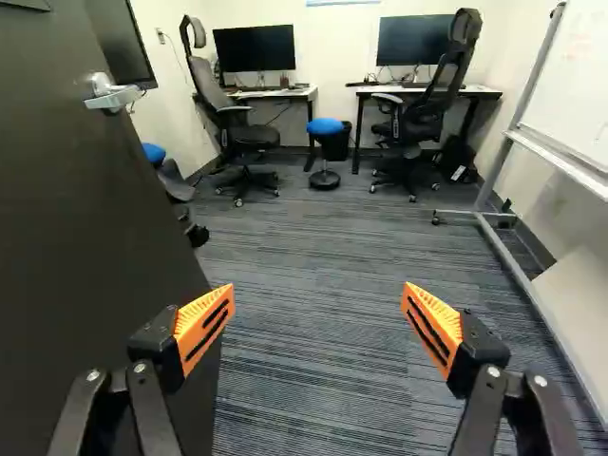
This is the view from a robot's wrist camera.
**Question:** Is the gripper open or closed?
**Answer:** The gripper is open, with its two orange fingers wide apart.

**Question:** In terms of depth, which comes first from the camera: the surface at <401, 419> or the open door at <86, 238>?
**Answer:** open door at <86, 238>

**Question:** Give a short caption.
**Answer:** A robot gripper enters a small office with desks, chairs and a whiteboard.

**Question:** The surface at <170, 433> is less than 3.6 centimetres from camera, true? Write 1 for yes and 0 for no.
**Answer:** 0

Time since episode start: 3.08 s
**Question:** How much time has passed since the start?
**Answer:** 3.08 seconds

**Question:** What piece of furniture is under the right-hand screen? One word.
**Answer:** Desk

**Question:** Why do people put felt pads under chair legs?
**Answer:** Felt pads keep the legs from scratching the floor and make the chair quieter to move.

